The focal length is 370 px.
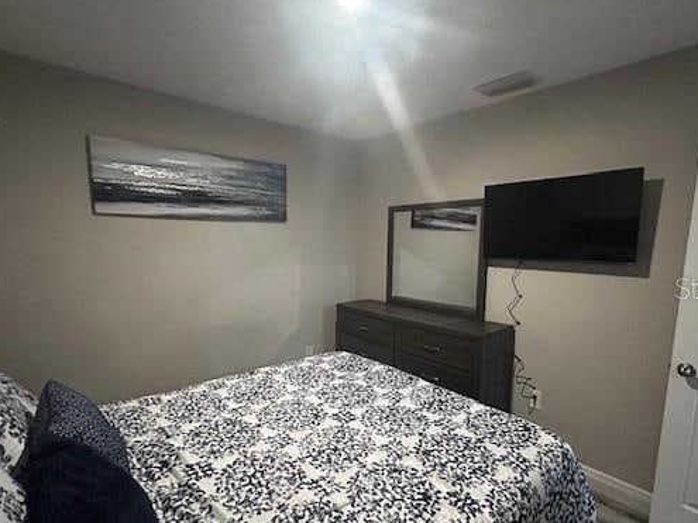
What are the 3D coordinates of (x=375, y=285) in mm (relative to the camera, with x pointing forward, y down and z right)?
(3635, 254, 271)

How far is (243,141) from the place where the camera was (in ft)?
9.88

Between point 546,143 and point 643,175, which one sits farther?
point 546,143

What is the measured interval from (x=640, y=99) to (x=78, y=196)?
3.33m

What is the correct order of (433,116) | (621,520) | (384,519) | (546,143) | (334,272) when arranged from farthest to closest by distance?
1. (334,272)
2. (433,116)
3. (546,143)
4. (621,520)
5. (384,519)

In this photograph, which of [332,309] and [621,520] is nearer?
[621,520]

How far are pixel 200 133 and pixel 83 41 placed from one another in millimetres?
863

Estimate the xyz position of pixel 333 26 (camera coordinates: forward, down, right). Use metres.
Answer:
(1.82, -1.10, -0.07)

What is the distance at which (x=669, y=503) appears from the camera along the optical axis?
1794 millimetres

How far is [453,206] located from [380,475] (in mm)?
2255

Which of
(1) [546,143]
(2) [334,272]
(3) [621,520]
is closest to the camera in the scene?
(3) [621,520]

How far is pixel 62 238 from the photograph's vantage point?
7.57 feet

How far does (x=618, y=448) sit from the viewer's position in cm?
208

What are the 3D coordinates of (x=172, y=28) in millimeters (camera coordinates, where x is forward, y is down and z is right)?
(1874, -1107, -844)

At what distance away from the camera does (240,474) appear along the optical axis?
1.22 meters

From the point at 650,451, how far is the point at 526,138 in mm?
2047

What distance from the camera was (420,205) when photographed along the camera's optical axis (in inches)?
127

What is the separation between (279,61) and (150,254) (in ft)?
5.05

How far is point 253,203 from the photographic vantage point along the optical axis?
3053mm

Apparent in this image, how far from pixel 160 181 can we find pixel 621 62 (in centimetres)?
291

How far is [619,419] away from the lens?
6.82 feet

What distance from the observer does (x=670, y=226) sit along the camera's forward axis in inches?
75.7

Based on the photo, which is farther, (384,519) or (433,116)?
(433,116)
